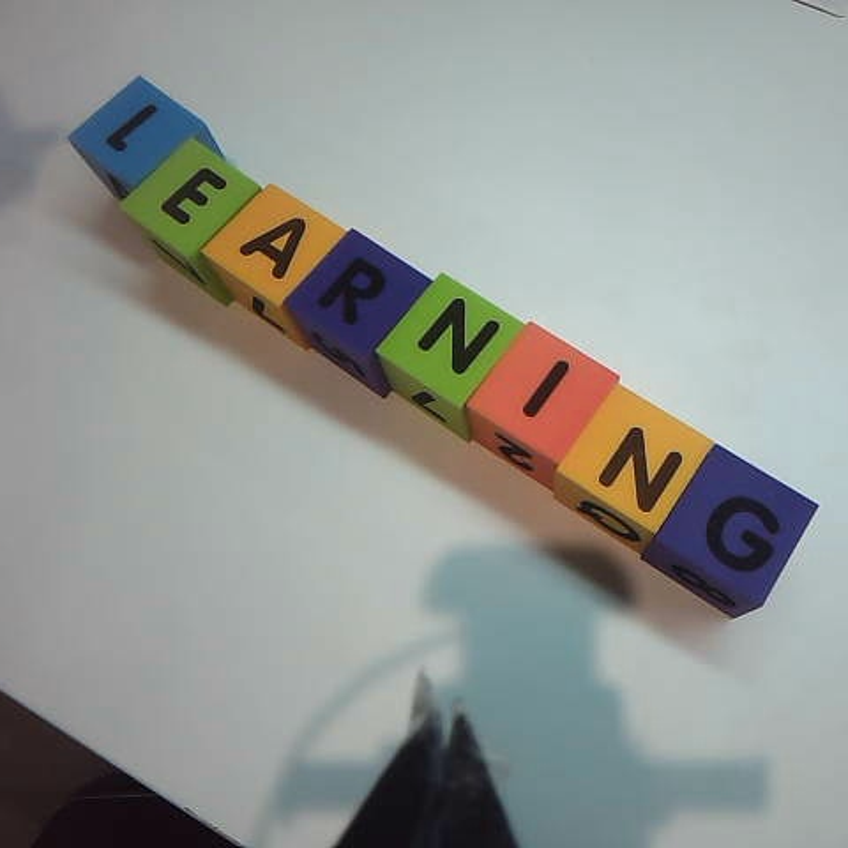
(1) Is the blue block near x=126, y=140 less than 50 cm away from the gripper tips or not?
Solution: Yep
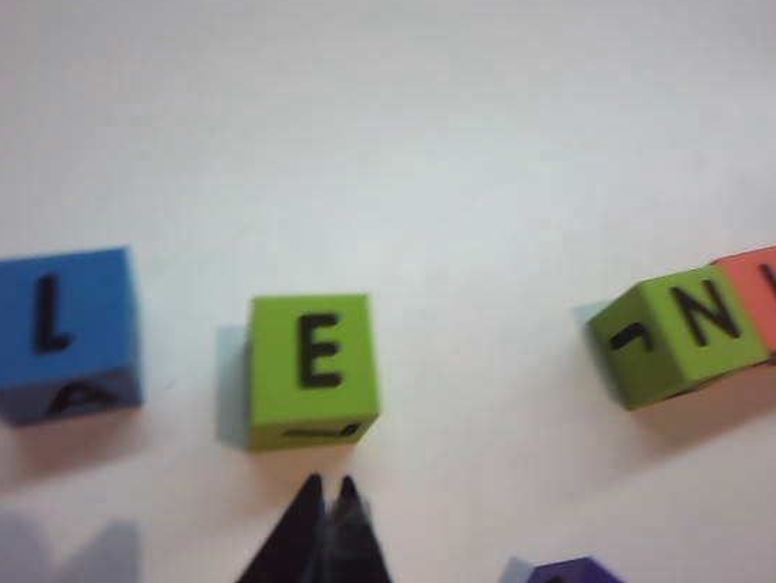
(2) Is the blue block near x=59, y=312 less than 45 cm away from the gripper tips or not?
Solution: Yep
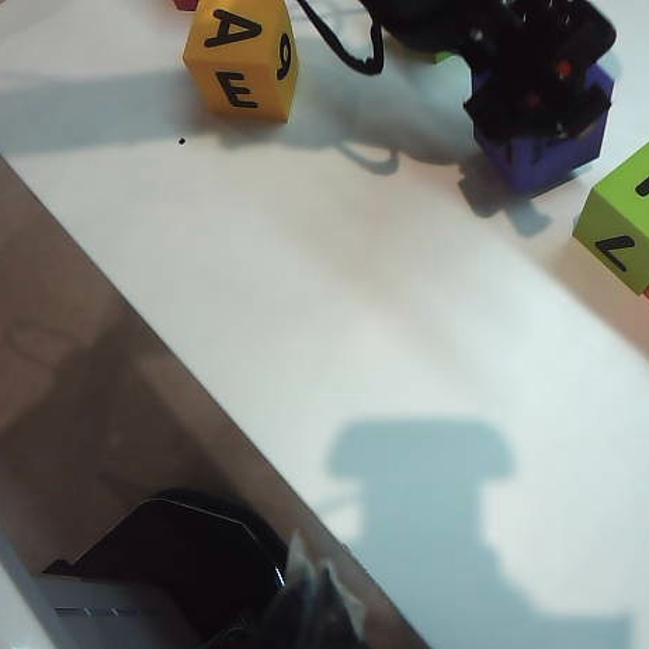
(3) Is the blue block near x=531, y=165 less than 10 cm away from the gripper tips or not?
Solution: Nope
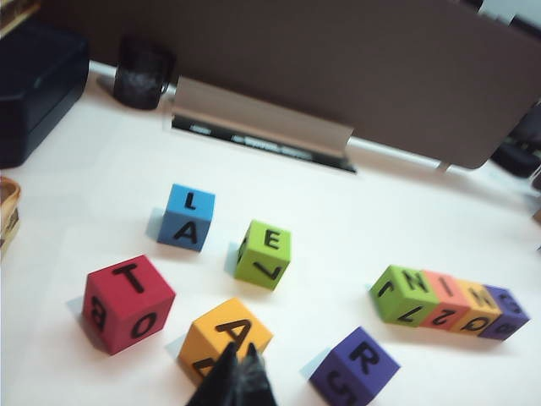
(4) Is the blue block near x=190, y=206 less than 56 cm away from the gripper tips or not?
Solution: Yep
